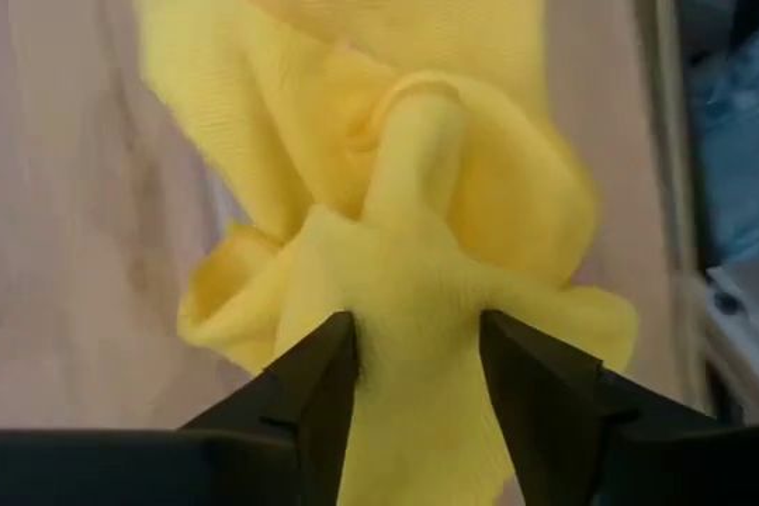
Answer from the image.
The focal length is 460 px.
Report the horizontal and vertical correction that brings the gripper in line with the yellow cloth at (x=357, y=106). Reply in plain English. 0.6in to the left and 2.0in up, then it's aligned.
Forward distance along the gripper's pointing direction, fingertips to the yellow cloth at (x=357, y=106)? Reply in plain English. That'd be 2.7in.
